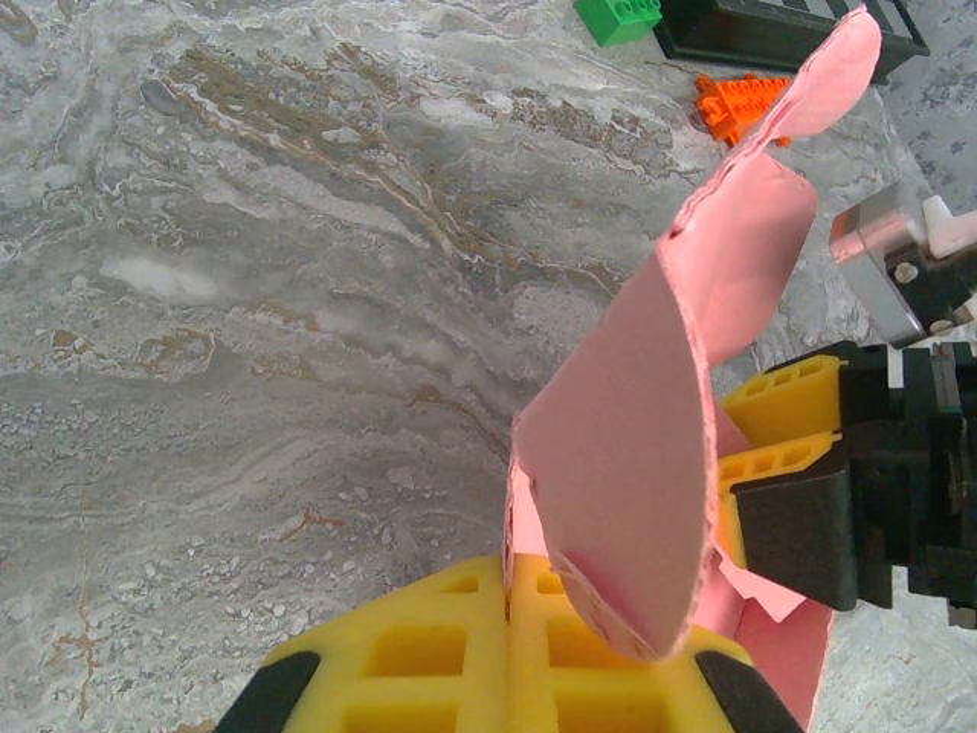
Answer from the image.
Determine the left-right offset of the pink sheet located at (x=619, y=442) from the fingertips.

1.1 centimetres to the right

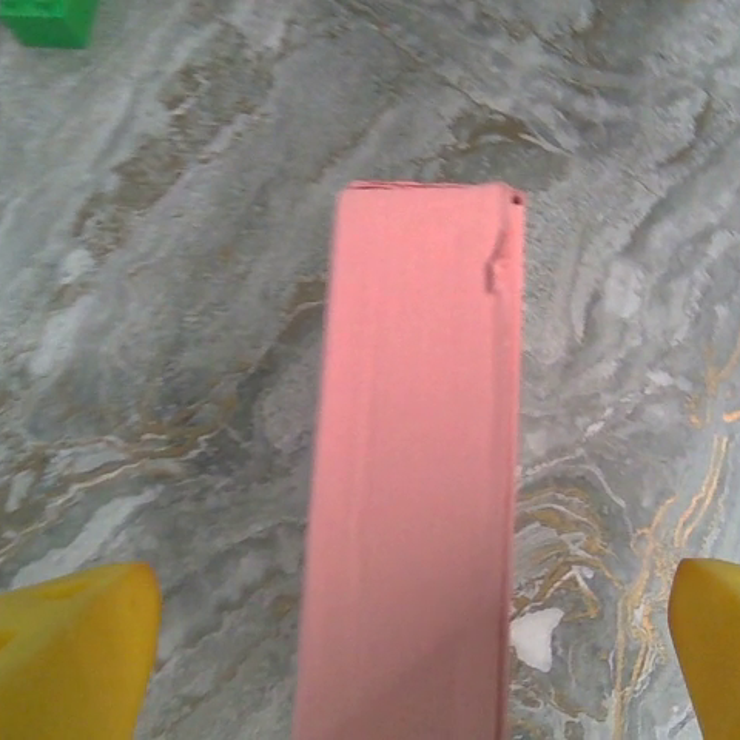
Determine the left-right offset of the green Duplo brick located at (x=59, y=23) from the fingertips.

15.5 centimetres to the left

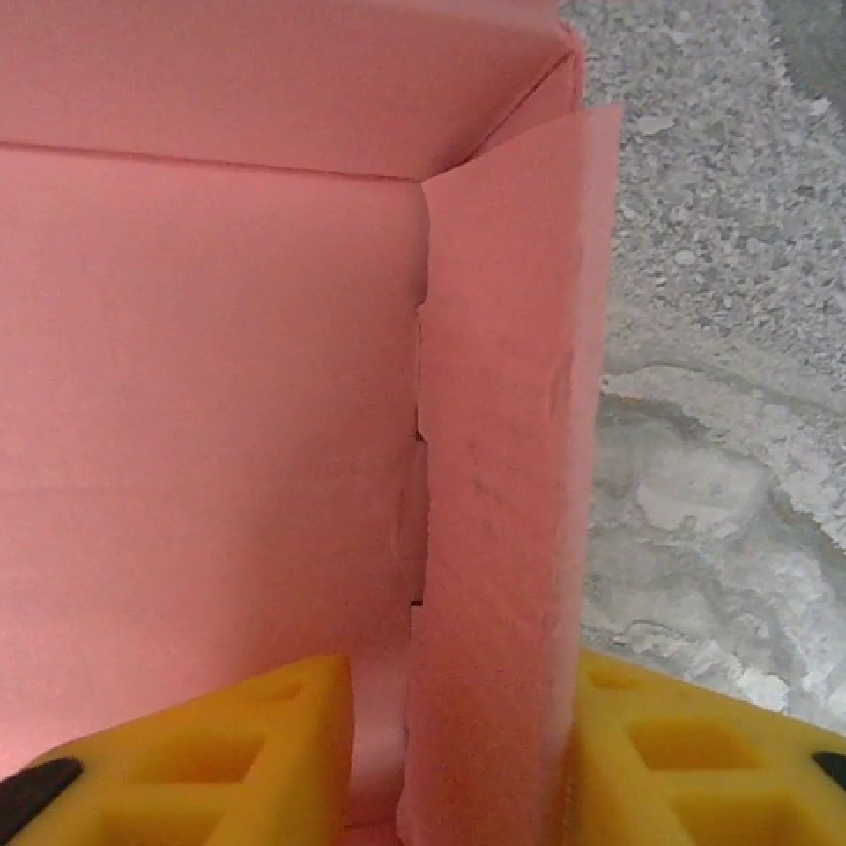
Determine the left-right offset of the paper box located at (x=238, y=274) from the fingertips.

2.7 centimetres to the left

